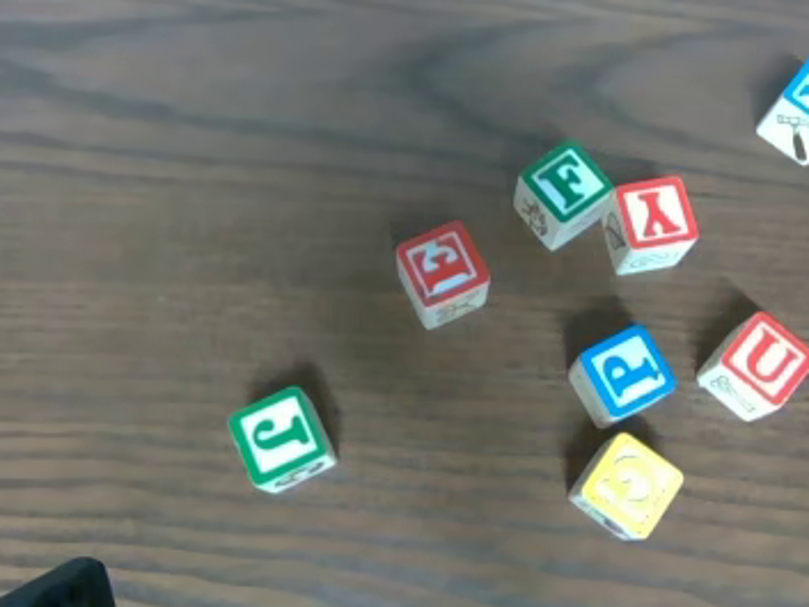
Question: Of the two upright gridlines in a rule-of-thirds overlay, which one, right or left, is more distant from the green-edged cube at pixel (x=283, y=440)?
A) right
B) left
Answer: A

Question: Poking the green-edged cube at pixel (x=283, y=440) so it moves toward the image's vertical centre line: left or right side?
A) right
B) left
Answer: B

